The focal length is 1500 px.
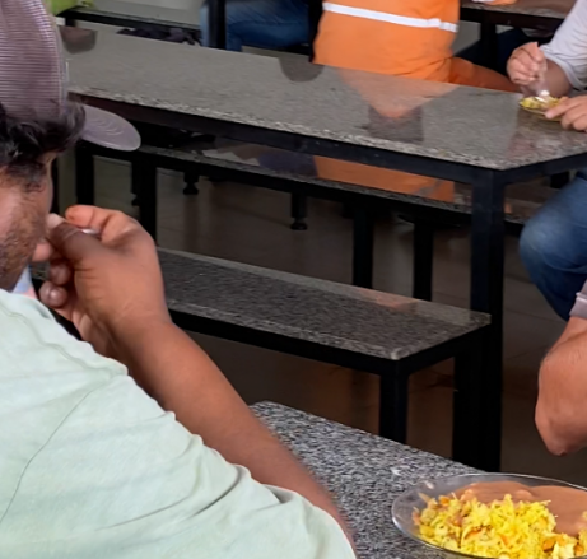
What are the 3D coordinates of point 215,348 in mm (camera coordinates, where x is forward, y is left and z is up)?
(4635, 240, -213)

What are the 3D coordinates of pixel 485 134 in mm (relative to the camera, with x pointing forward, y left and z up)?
(3384, -434, 327)

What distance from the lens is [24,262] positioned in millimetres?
1198

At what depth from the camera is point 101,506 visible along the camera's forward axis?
0.90 m

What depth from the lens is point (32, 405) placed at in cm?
92

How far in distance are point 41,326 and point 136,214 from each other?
471cm

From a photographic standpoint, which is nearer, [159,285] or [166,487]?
[166,487]

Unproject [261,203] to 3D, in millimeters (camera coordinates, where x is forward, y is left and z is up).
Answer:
(6276, 133, 319)

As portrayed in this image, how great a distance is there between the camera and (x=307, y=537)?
3.31ft

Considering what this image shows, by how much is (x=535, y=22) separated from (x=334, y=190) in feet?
4.97

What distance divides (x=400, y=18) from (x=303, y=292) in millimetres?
1736

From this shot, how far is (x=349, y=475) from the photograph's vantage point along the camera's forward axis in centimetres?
160

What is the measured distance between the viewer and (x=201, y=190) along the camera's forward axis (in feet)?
21.5

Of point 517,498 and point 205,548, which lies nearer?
point 205,548

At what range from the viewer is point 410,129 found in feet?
11.1

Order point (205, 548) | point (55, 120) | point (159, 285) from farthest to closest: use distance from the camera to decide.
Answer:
point (159, 285)
point (55, 120)
point (205, 548)

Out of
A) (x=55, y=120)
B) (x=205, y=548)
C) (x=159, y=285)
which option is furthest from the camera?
(x=159, y=285)

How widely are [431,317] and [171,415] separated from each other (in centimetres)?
213

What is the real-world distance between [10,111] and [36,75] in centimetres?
4

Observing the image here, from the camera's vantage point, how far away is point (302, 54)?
668cm

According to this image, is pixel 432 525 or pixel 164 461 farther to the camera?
pixel 432 525

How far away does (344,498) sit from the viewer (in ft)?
5.07

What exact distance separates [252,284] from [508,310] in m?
1.81
